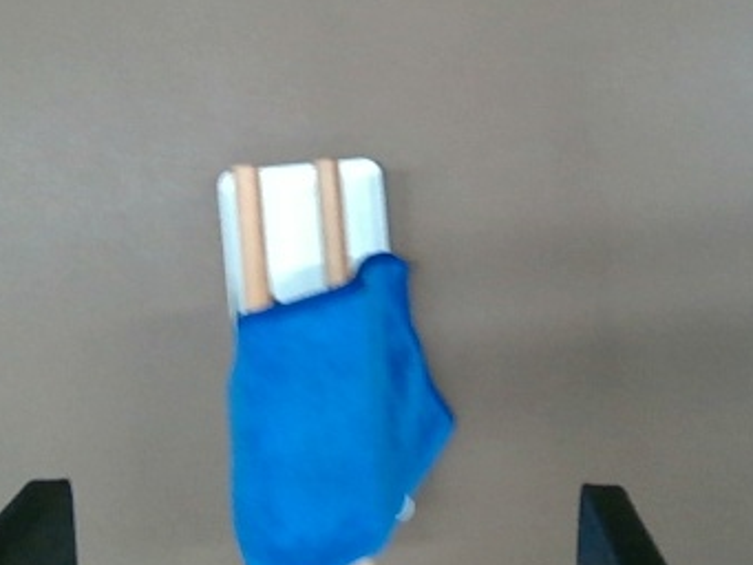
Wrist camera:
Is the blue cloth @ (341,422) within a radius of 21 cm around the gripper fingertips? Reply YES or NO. NO
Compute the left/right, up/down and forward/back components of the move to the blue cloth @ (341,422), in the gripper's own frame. 1.1 cm left, 7.8 cm down and 29.4 cm forward
